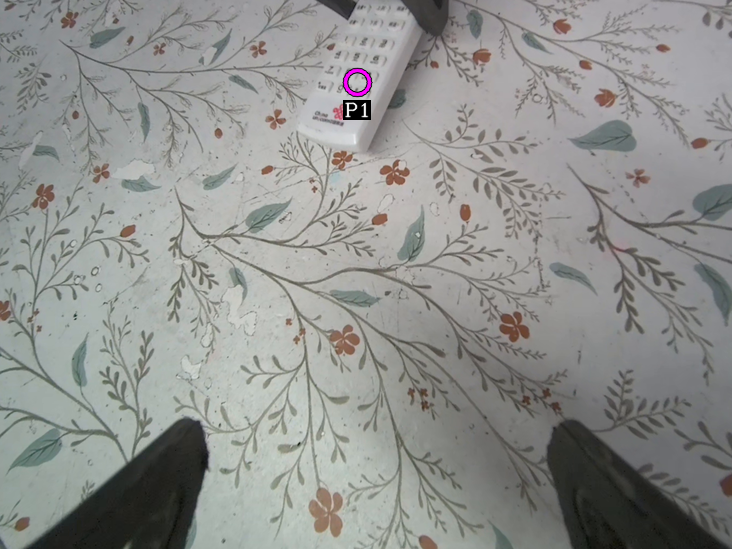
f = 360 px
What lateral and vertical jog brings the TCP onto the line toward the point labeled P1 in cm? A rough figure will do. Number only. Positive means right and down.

[-1, -7]

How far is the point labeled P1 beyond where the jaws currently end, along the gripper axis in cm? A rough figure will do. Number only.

17

